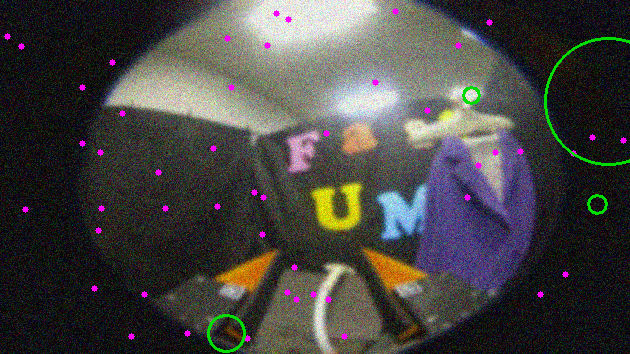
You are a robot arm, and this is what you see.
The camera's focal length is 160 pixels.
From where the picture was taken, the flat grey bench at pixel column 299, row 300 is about 33.1 cm away.
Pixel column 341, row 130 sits 102.4 cm from the camera.
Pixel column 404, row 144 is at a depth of 83.5 cm.
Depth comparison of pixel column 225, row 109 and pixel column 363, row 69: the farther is pixel column 363, row 69.
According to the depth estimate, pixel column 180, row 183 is 67.4 cm from the camera.
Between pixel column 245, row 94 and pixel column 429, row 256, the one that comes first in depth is pixel column 429, row 256.
